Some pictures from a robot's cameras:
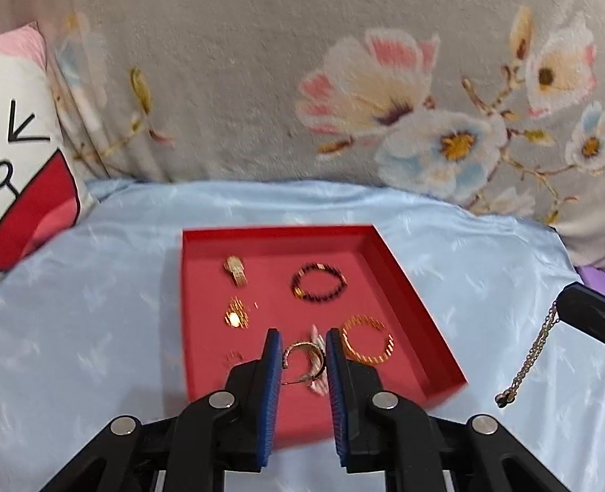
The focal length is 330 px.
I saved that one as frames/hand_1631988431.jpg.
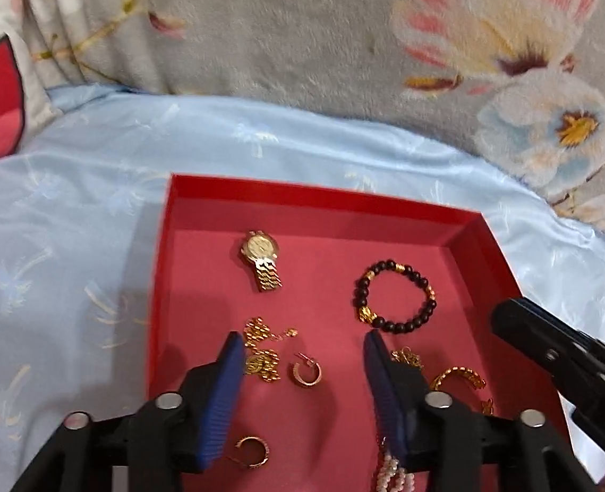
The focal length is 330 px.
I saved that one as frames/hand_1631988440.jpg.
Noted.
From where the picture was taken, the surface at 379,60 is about 26.1 cm away.
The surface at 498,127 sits 30.2 cm from the camera.
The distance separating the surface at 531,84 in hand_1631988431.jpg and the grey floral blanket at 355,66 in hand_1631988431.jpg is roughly 27.9 cm.
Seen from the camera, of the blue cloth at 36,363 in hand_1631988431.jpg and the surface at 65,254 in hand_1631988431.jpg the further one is the surface at 65,254 in hand_1631988431.jpg.
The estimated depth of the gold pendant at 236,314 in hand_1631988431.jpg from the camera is 33.1 cm.
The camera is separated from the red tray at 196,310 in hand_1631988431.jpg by 32.8 cm.
